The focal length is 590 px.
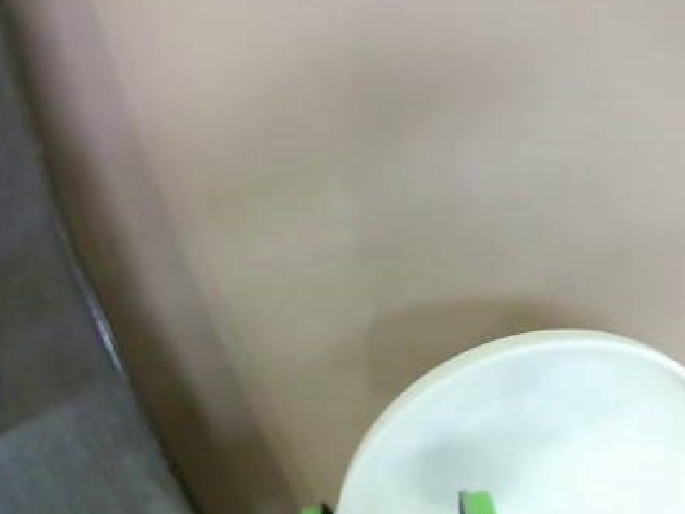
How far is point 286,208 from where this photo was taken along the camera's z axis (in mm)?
169

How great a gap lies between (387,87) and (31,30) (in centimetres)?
11.6

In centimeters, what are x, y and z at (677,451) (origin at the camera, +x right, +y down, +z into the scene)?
(9.2, 5.2, 13.8)

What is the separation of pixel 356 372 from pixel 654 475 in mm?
94

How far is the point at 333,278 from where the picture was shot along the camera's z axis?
0.172 metres

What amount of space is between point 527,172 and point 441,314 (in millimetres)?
49

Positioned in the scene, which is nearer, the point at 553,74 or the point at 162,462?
the point at 553,74

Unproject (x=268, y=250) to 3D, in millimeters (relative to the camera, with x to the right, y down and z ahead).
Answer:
(-22, -2, 172)

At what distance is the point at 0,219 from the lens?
0.173m

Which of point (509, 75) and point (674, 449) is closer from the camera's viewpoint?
point (674, 449)

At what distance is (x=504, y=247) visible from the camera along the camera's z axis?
0.167 m

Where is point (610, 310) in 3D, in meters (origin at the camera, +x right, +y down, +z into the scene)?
(0.082, 0.016, 0.168)

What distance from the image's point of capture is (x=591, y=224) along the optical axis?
165 millimetres

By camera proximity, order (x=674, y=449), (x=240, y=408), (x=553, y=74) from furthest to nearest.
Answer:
(x=240, y=408) > (x=553, y=74) > (x=674, y=449)

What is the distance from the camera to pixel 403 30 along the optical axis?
15.9 centimetres

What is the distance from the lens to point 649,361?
0.431 ft

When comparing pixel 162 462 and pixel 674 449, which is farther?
pixel 162 462

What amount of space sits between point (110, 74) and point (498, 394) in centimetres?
14.5

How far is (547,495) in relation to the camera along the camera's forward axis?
0.491 ft

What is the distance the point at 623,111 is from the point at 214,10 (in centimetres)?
12.4

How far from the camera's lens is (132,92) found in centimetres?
16.6

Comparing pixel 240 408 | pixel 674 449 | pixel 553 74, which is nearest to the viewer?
pixel 674 449

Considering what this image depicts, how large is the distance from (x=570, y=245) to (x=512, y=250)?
18 millimetres
